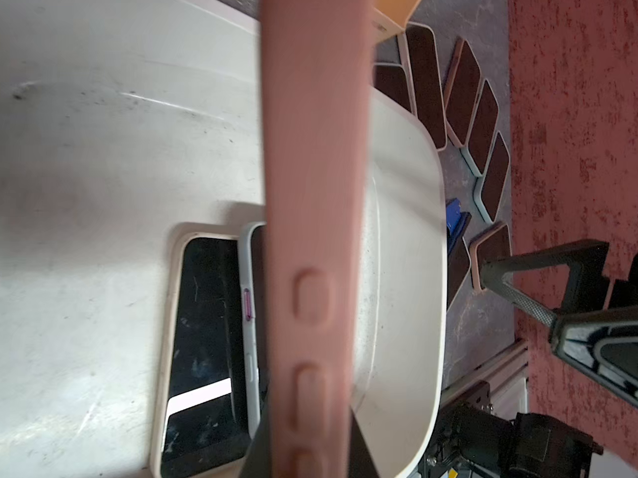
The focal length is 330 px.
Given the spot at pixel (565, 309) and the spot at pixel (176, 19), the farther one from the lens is the spot at pixel (565, 309).
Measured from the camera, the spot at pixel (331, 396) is 4.9 cm away.
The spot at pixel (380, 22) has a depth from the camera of 31.5 cm.
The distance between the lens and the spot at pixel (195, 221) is 23.3 cm.
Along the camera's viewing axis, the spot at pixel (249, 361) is 23.6 cm out.
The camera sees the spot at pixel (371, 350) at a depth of 35.6 cm.
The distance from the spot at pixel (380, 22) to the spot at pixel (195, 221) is 25.1 cm.
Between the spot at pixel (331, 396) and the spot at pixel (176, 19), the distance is 18.2 cm.
